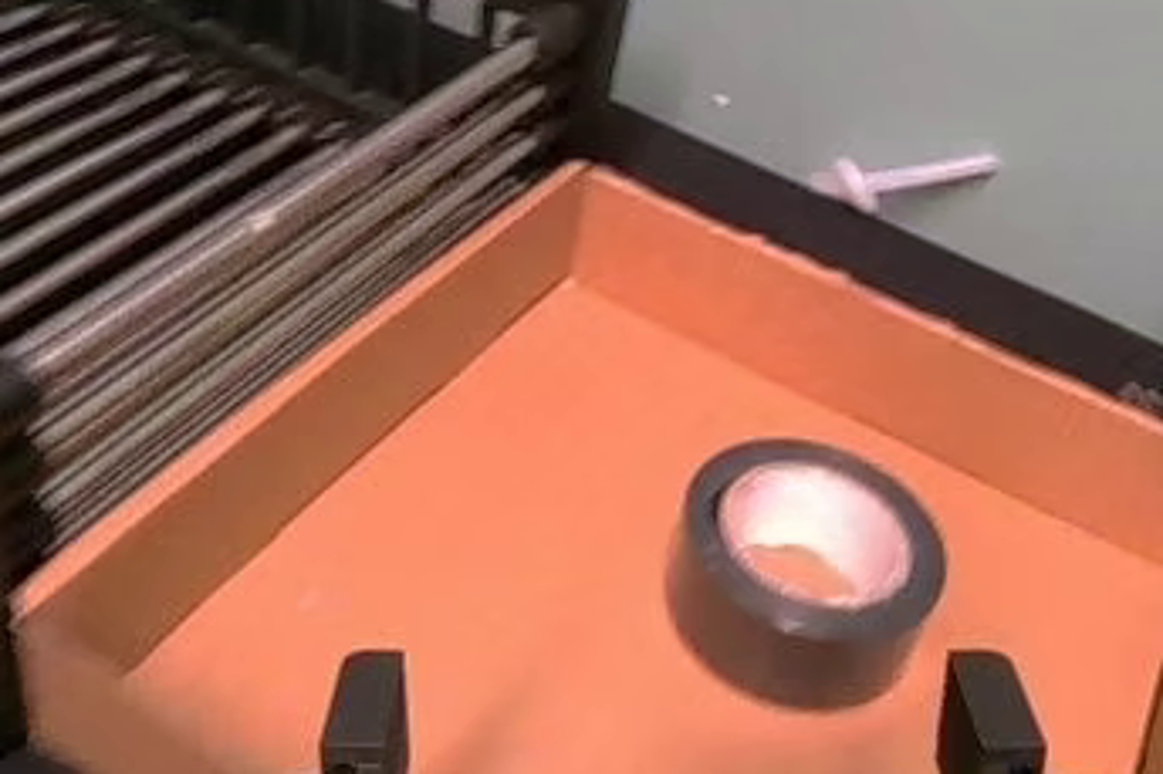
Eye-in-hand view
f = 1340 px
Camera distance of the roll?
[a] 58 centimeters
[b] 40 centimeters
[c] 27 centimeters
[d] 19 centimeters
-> [c] 27 centimeters
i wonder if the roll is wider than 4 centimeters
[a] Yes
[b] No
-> [a] Yes
